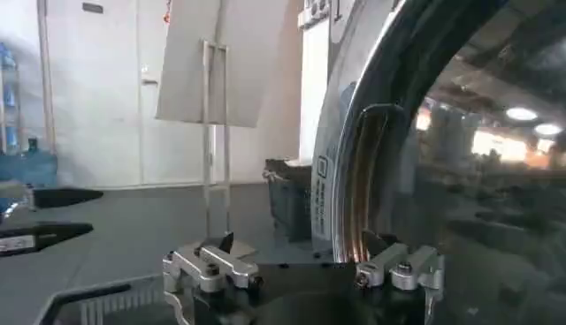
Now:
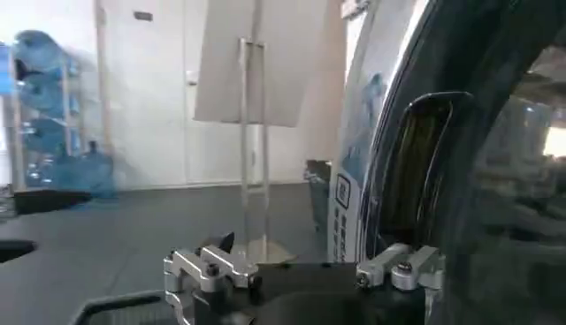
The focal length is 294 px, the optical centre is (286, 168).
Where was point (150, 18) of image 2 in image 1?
[101, 11]
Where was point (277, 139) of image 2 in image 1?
[236, 140]
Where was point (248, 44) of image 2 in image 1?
[210, 47]
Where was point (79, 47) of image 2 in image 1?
[17, 37]
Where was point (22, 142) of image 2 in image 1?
out of view
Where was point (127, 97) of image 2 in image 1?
[75, 93]
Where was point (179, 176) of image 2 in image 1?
[132, 176]
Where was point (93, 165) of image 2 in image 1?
[33, 165]
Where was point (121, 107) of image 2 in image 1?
[68, 103]
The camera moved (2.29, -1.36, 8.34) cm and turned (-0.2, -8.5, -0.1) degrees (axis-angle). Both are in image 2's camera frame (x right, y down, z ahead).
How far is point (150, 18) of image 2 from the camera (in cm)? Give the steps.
Match in image 1: (101, 11)
Lens distortion: small
Corrected for the turn = (101, 11) rotated by (0.2, 8.5, 0.1) degrees = (157, 21)
Shift in x = 157 - 150 = 7 px, too small to triangulate
Depth: about 293.5 cm
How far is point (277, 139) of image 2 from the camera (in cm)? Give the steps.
Match in image 1: (236, 140)
Lens distortion: small
Corrected for the turn = (236, 140) rotated by (0.2, 8.5, 0.1) degrees = (280, 139)
Shift in x = 280 - 277 = 3 px, too small to triangulate
Depth: about 328.1 cm
